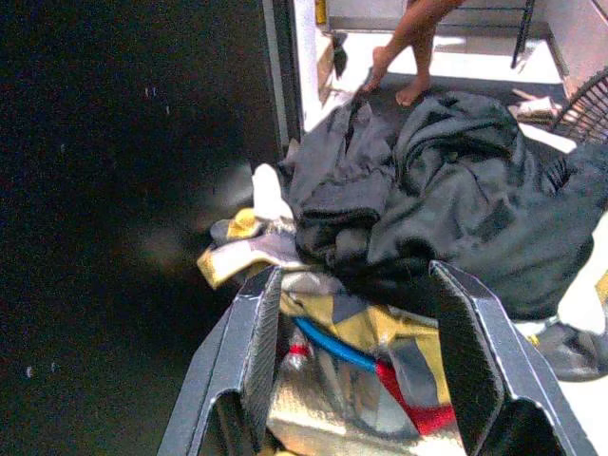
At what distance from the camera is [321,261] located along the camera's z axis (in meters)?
0.336

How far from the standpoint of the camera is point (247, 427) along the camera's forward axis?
7.0cm

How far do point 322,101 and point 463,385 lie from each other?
154.9 cm

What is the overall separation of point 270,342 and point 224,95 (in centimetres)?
32.3

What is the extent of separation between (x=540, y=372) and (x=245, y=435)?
0.177 feet

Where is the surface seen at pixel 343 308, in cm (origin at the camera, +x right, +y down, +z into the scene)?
(3.2, 6.9, 32.5)

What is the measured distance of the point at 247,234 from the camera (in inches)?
14.52

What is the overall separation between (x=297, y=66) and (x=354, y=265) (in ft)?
3.308

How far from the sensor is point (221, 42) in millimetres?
353

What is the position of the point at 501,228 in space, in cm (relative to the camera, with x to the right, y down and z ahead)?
(13.9, 0.1, 27.3)

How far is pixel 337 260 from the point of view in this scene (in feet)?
1.034

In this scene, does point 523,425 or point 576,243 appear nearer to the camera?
point 523,425

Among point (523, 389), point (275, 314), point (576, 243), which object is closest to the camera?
point (523, 389)

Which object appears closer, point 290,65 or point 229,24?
point 229,24

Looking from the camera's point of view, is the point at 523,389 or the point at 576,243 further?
the point at 576,243

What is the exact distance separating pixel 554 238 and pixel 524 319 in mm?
62

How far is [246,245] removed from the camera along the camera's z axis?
0.340 metres

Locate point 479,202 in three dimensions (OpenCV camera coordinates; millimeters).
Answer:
(129, -18, 286)

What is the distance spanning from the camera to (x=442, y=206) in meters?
0.292

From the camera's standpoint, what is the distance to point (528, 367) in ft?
0.224

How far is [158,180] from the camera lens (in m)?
0.286

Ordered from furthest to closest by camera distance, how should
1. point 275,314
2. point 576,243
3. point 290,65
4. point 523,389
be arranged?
point 290,65
point 576,243
point 275,314
point 523,389

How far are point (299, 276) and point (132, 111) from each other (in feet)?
0.606
